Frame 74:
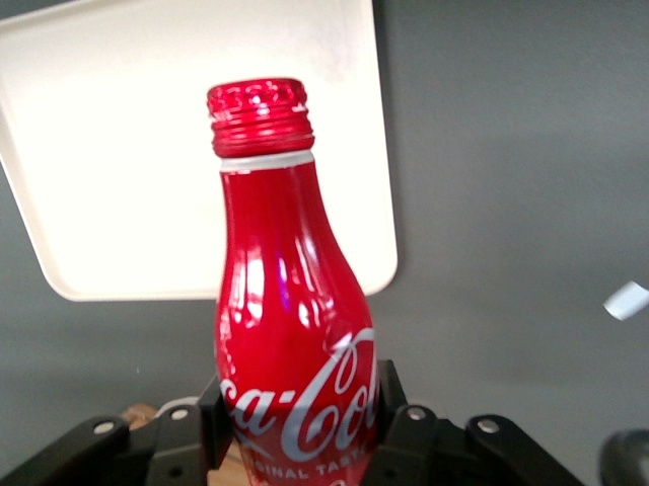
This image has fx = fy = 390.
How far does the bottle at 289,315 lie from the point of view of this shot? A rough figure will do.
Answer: Approximately 10cm.
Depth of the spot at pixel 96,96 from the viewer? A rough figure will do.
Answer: Approximately 34cm.
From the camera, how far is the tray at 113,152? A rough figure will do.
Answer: Approximately 36cm.
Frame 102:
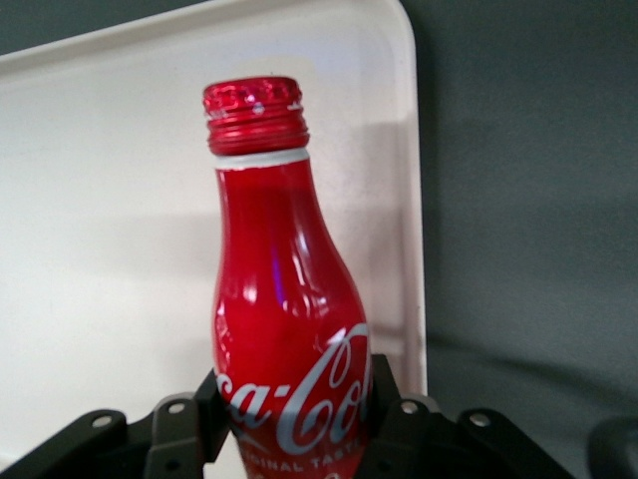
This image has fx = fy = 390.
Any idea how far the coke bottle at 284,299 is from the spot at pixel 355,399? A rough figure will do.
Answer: Approximately 4cm.
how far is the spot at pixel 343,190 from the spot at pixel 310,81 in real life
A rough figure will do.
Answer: Approximately 5cm.
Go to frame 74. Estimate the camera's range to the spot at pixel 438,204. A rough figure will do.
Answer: Approximately 31cm.
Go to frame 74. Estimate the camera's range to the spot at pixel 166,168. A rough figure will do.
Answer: Approximately 35cm.
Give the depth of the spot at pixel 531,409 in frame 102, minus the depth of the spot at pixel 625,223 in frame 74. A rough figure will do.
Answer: -12cm.
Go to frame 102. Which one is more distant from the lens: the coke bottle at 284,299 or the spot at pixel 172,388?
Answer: The spot at pixel 172,388.
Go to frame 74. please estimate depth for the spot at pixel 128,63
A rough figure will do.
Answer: Approximately 33cm.
